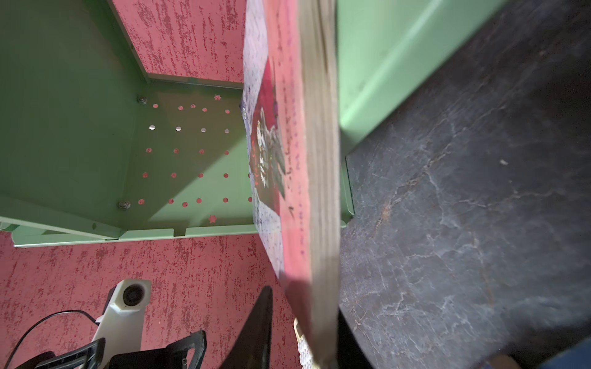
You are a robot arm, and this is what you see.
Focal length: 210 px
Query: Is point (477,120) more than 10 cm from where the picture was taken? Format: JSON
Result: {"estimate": true}
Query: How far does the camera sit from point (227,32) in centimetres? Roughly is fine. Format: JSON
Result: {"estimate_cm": 42}
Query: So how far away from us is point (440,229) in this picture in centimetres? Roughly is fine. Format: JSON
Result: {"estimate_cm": 16}
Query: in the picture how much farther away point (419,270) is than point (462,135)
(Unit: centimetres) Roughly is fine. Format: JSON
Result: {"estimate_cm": 3}
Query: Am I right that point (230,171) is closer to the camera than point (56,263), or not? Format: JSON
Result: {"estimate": true}
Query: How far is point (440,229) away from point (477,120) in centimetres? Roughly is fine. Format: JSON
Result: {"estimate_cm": 8}
